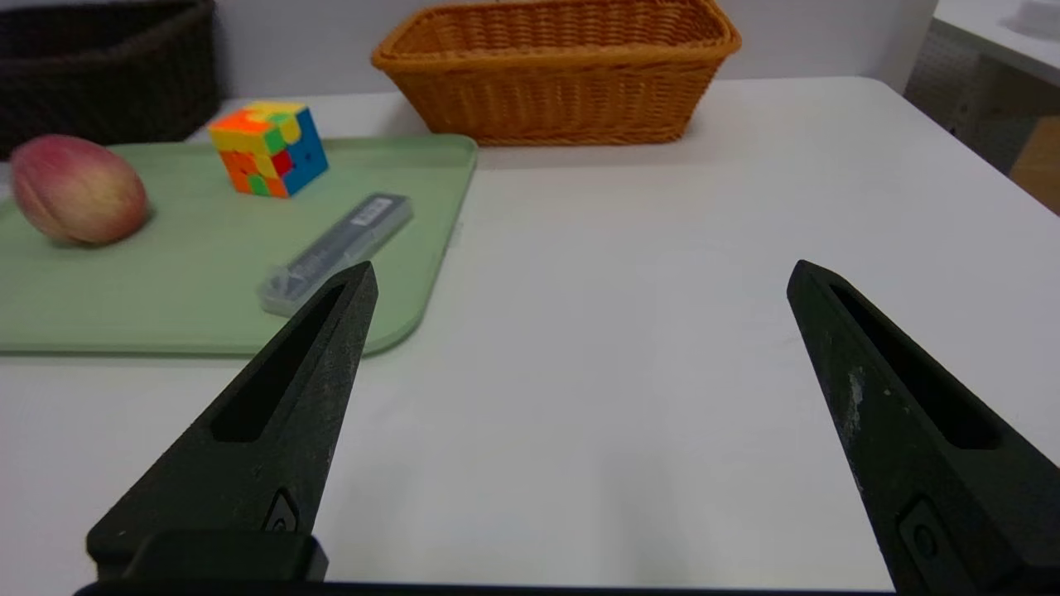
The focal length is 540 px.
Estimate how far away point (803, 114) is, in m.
0.50
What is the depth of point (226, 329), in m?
0.31
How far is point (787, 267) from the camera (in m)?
0.32
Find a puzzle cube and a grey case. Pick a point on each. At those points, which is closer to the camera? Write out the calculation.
Puzzle cube: at (269, 149), depth ≈ 40.0 cm
Grey case: at (339, 249), depth ≈ 33.8 cm
Comparison: 33.8 < 40.0
Closer to the camera: grey case
